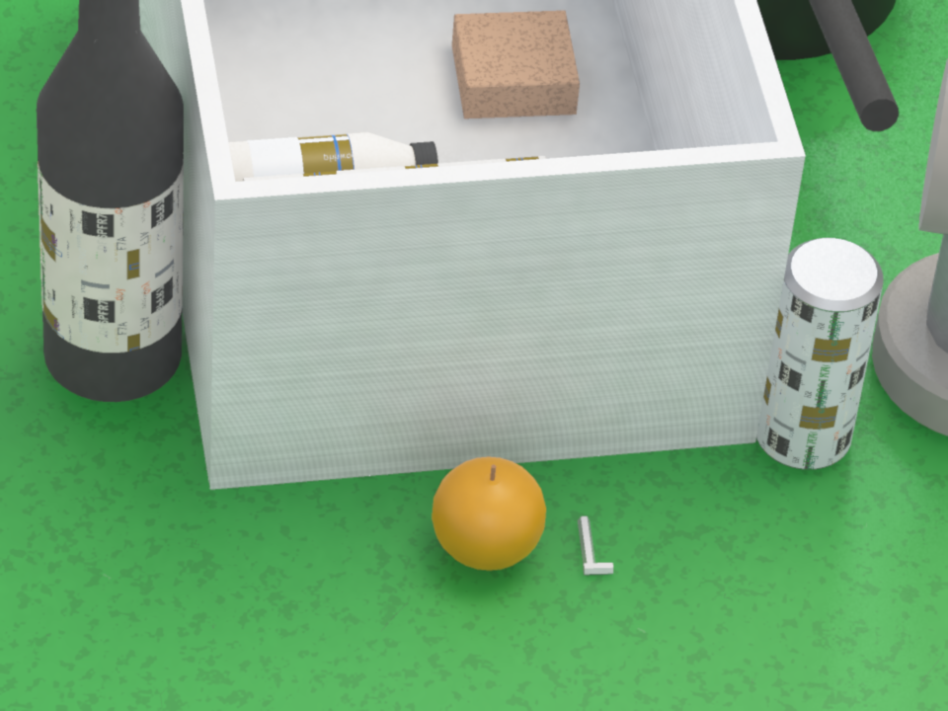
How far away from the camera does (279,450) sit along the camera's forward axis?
205.8cm

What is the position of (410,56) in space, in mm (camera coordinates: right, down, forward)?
(-38, -178, 2306)

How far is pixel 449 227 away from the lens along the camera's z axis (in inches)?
76.88

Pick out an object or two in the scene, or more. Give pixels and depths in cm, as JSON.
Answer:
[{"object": "box", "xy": [514, 64], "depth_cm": 226.8}, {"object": "can", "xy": [820, 353], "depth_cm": 203.4}]

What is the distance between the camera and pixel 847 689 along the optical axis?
200.6 centimetres

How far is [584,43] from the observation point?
2.323 m

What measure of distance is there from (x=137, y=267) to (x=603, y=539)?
287mm

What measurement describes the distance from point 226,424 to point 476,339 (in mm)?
140

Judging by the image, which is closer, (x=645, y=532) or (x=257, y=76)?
(x=645, y=532)

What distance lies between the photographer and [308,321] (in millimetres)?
1987

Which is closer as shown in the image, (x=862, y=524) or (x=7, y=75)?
(x=862, y=524)

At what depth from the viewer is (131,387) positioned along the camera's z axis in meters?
2.104

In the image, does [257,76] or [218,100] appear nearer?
[218,100]

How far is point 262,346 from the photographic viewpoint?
6.545 feet

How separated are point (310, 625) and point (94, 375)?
0.640 ft

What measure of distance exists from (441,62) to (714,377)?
33.2 centimetres

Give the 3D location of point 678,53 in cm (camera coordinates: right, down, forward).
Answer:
(11.5, -17.0, 217.8)

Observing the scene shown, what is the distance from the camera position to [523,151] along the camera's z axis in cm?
225.7
